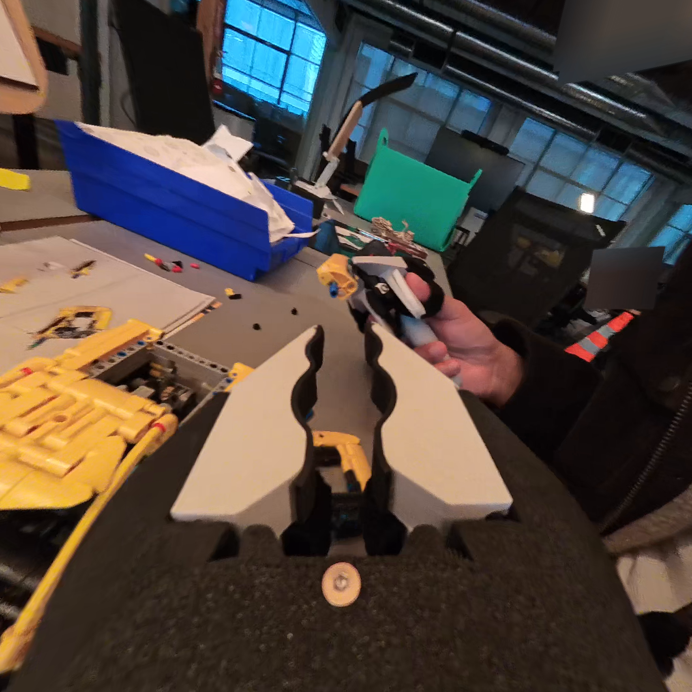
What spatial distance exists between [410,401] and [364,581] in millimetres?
48

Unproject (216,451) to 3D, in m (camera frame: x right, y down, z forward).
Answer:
(-0.030, 0.025, 0.075)

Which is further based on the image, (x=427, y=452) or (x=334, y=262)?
(x=334, y=262)

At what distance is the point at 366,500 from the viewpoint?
21.4cm

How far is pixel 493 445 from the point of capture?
0.077 m

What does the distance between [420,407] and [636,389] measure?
285 mm

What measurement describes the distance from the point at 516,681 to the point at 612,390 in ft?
1.067

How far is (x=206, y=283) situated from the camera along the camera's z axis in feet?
1.380

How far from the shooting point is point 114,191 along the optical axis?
1.448ft

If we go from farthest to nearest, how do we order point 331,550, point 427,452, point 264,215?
point 264,215
point 331,550
point 427,452

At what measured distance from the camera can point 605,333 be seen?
6.250ft

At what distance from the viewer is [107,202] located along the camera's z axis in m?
0.452

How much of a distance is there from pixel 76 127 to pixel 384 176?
3.425 feet

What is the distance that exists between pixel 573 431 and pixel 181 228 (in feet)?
1.696

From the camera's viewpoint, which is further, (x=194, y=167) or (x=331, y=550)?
(x=194, y=167)

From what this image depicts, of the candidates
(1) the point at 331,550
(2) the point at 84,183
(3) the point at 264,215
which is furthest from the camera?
(2) the point at 84,183

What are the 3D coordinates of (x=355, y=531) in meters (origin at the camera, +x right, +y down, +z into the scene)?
(0.006, 0.118, 0.203)

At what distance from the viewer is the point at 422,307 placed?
27.6 centimetres

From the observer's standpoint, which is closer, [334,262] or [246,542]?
[246,542]

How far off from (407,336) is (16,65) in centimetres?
43.2

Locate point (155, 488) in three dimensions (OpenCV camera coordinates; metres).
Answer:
(-0.039, 0.030, 0.067)

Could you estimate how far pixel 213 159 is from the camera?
551 millimetres

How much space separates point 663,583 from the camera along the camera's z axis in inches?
8.47
